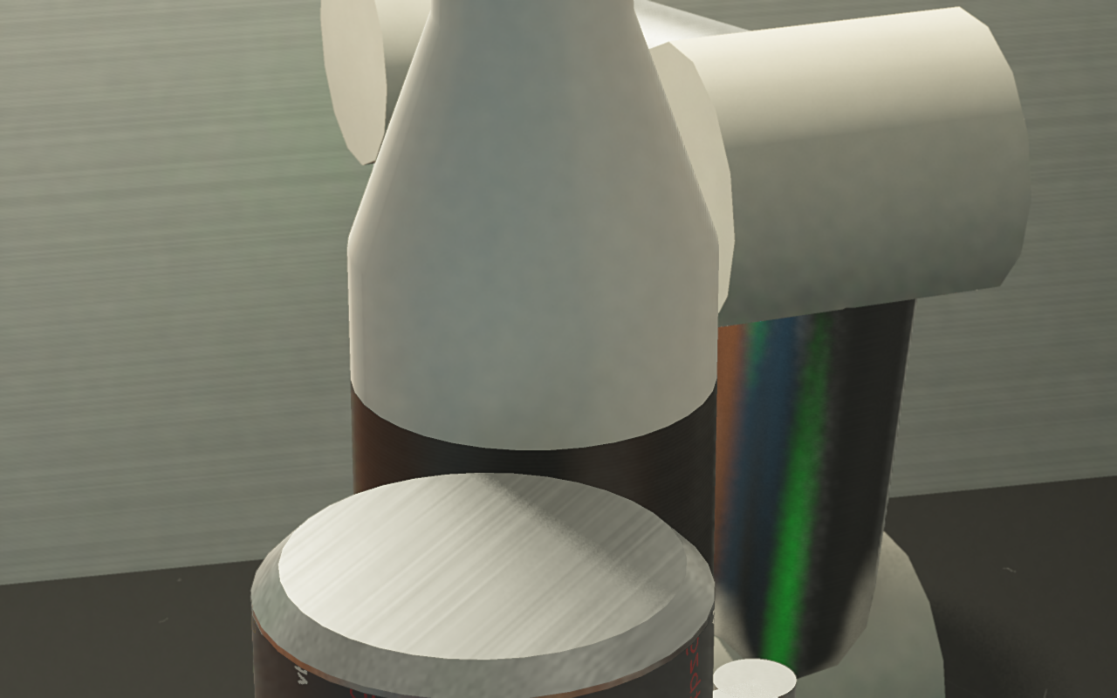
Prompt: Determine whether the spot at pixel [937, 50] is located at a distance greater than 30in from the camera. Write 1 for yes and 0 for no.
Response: 1

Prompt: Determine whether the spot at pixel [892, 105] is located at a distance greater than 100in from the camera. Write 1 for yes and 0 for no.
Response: 0

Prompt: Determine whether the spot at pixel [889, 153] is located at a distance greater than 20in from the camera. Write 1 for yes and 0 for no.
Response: 1

